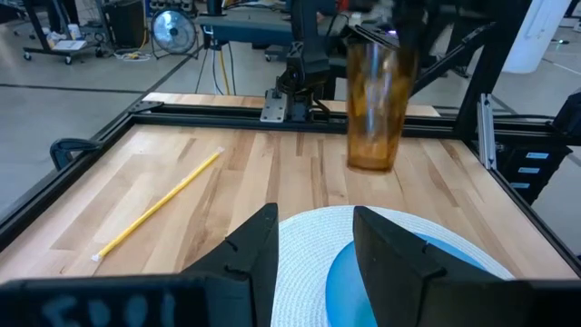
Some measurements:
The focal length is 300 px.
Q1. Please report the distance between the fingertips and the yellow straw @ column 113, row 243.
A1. about 36.7 centimetres

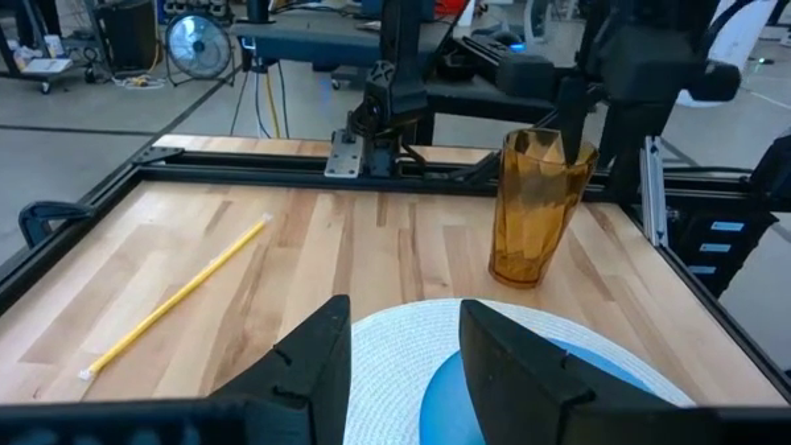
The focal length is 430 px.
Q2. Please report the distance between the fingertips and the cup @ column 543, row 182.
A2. about 33.7 centimetres

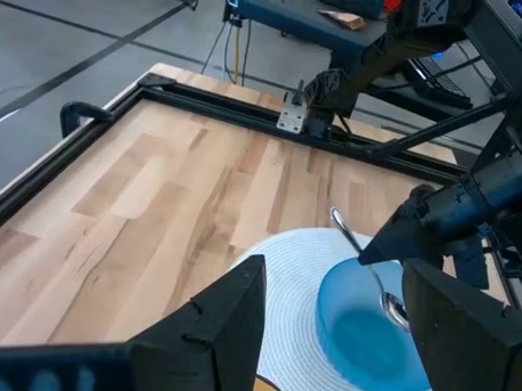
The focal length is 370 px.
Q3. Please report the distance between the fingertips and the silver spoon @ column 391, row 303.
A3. about 35.9 centimetres

